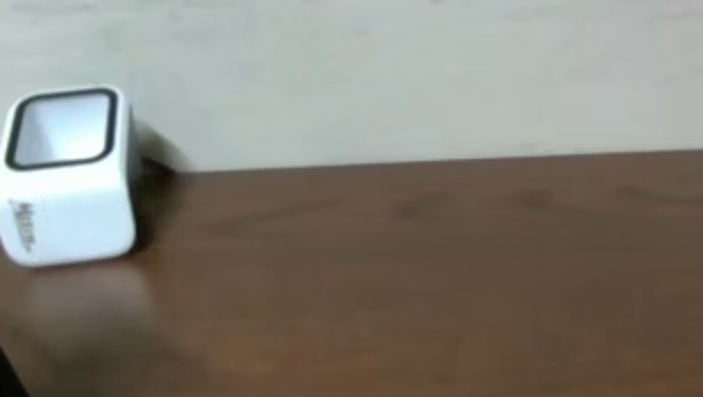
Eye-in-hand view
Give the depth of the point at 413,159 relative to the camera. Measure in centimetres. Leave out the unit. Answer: 60.9
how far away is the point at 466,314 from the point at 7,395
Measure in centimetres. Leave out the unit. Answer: 25.0
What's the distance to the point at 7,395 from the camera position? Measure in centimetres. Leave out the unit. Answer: 22.6
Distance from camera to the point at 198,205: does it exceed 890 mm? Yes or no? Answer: No
